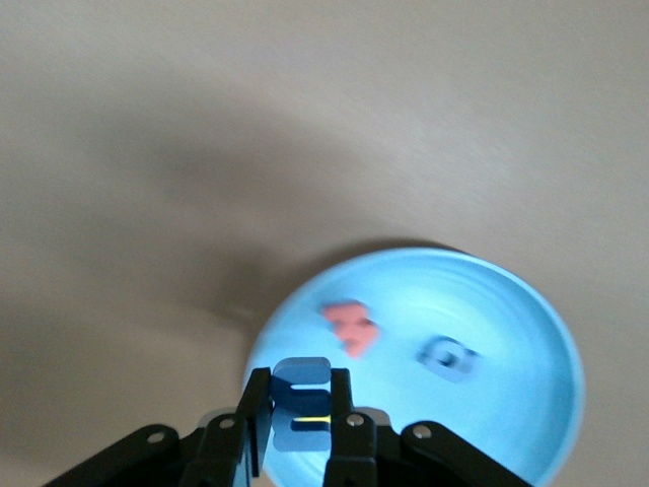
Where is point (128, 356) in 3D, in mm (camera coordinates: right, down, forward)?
(-128, 72, 252)

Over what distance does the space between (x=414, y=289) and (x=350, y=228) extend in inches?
2.06

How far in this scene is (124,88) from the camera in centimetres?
21.5

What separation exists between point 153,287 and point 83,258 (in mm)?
45

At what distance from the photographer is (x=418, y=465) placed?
10.2 cm

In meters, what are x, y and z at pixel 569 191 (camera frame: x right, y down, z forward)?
(0.140, -0.031, 0.224)

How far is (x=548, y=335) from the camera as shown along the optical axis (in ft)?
0.746

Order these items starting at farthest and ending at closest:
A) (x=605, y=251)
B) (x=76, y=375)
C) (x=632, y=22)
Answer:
(x=76, y=375) > (x=605, y=251) > (x=632, y=22)

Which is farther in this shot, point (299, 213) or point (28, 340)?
point (28, 340)

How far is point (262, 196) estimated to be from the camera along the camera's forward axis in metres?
0.228

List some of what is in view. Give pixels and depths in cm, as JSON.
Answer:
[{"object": "blue plate", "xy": [506, 305], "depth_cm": 23.0}, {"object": "dark blue letter", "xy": [448, 357], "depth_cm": 24.3}, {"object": "red letter", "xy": [349, 326], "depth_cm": 23.5}]

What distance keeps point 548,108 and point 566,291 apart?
10.9cm

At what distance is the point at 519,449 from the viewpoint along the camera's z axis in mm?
250

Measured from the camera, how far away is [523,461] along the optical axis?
9.75 inches

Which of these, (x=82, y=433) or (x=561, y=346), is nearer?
(x=561, y=346)

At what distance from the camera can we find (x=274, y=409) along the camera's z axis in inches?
5.71

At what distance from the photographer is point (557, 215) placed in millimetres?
227

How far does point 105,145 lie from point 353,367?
19.7 cm
